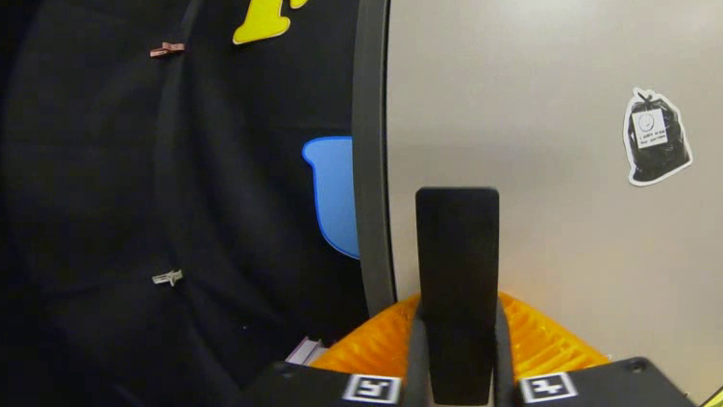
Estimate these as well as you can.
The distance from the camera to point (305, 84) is 64 cm.
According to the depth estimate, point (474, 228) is 11 cm from the camera.
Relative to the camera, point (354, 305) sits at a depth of 71 cm.
